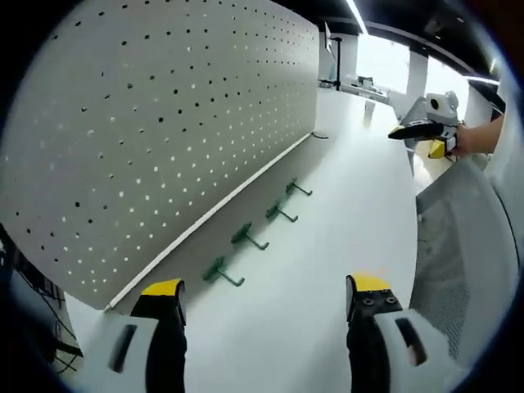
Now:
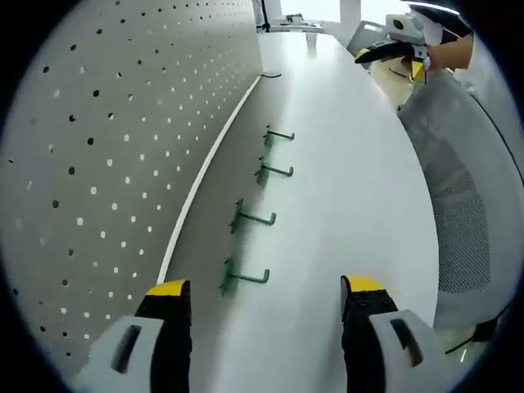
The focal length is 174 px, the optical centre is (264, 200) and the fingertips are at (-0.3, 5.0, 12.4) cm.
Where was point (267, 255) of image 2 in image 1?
[249, 268]
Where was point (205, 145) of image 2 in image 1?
[234, 182]
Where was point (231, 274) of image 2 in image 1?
[217, 269]
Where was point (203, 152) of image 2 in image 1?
[228, 189]
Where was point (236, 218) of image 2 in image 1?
[240, 234]
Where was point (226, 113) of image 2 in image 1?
[266, 158]
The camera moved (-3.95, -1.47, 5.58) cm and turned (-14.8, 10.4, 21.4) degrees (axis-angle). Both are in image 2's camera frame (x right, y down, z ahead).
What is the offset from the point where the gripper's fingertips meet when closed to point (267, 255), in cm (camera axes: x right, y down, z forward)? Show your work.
Same point in image 1: (249, 268)
Lens distortion: small
Without the rotation = (249, 268) rotated by (14.8, -10.4, -21.4) degrees = (236, 228)
Shift in x = 236 − 267 = -31 px
Pixels from centre = 236 − 264 = -28 px
Depth = (focal length × move right − pixels from centre × move ahead) ÷ shift = (174 × (-3.95) − (-28) × 5.58) ÷ (-31) = (-687.3 − (-156.24)) ÷ (-31) = -531.06 ÷ (-31) = 17.1 cm
Right of the camera ≈ 0.3 cm
Down from the camera ≈ 5.6 cm
Offset = (right, down, depth) − fingertips = (0.3, 5.6, 17.1) − (-0.3, 5.0, 12.4) = (0.6, 0.6, 4.7) cm
Between the fingers? no
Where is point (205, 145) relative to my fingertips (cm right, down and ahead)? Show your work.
Same point in image 1: (234, 182)
Lens distortion: too large to triangulate
Depth ≈ 23.4 cm
Right of the camera ≈ -8.5 cm
Down from the camera ≈ -8.0 cm
Offset = (right, down, depth) − fingertips = (-8.5, -8.0, 23.4) − (-0.3, 5.0, 12.4) = (-8.2, -13.0, 11.0) cm
Between the fingers? no
